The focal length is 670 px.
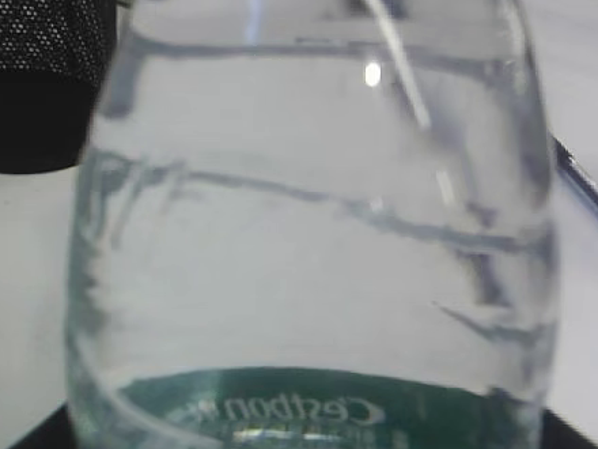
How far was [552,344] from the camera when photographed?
0.807 ft

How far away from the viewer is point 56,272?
227 millimetres

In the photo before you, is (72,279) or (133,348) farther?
(72,279)

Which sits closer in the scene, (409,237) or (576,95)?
(409,237)

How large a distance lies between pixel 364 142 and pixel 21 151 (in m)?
0.162

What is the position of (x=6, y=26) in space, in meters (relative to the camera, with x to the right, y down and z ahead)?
(-0.101, -0.068, 0.232)

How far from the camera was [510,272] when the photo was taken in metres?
0.277

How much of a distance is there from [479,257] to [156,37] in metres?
0.214

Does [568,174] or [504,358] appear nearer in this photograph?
[504,358]

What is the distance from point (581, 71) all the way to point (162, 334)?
1.257ft

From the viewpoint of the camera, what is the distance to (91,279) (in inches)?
9.01

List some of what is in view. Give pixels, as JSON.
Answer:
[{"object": "water bottle", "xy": [313, 272]}]

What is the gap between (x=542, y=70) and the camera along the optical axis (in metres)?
0.465

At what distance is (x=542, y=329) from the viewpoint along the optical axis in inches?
9.92

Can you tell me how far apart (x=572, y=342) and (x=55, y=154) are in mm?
212

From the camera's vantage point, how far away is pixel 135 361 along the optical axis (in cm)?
20.2

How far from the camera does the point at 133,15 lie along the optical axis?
0.392 meters

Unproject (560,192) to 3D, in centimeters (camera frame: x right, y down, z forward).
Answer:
(13.0, -1.6, 33.6)
